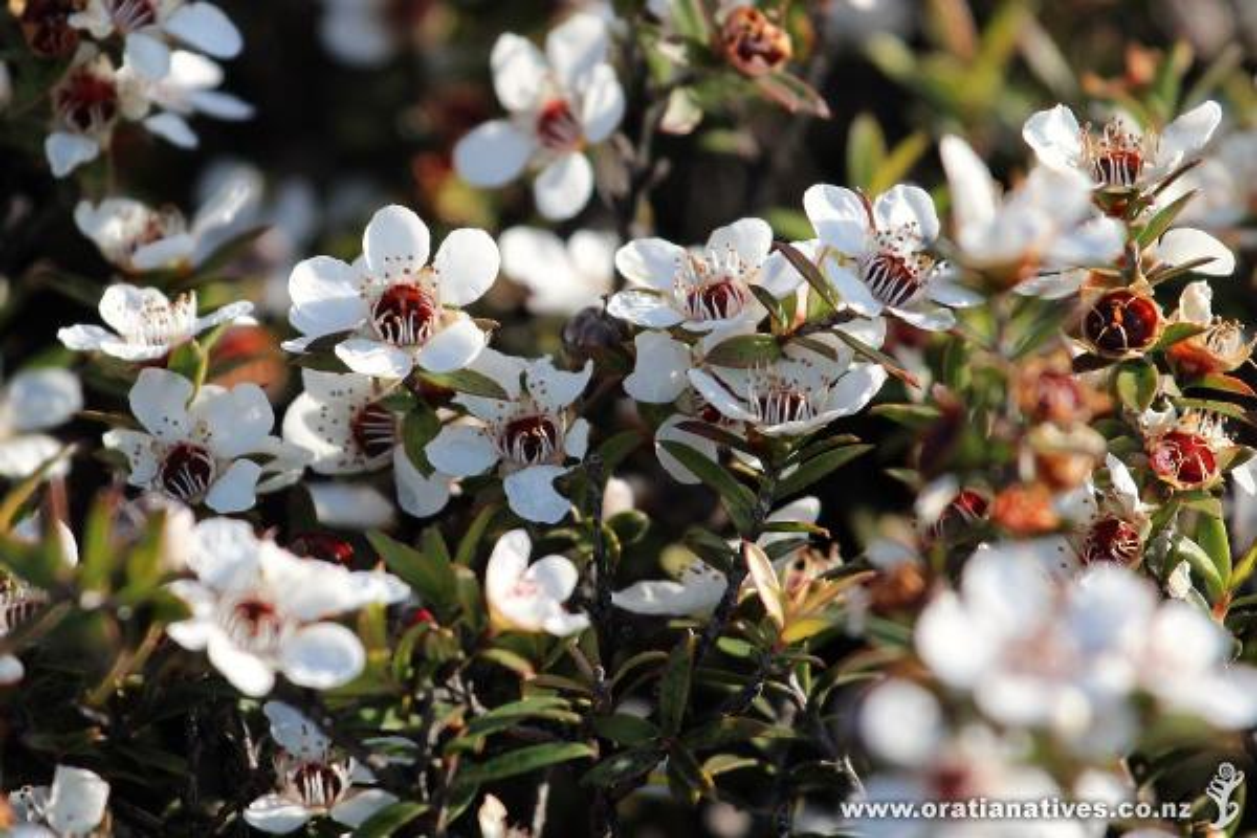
### width of the white flower seen at (273, 610) in inches? Number only.
0.5

### camera to the white flower seen at (273, 610) distance pls
[inches] Number only.
7.1

